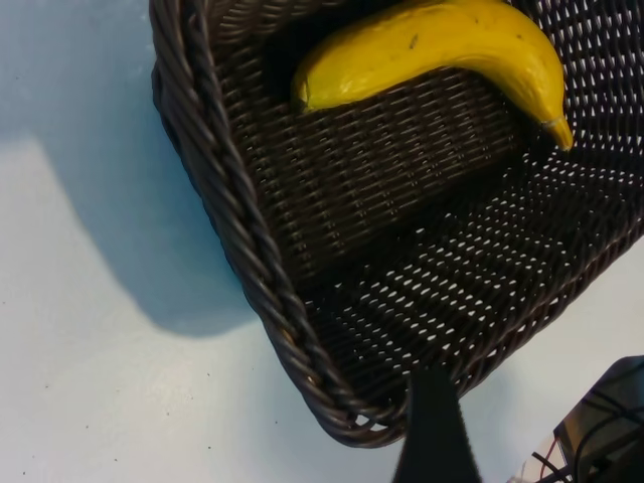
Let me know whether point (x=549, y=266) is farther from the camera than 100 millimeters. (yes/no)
Yes.
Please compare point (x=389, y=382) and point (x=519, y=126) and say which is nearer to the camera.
Looks like point (x=389, y=382).
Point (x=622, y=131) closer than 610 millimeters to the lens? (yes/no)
Yes.
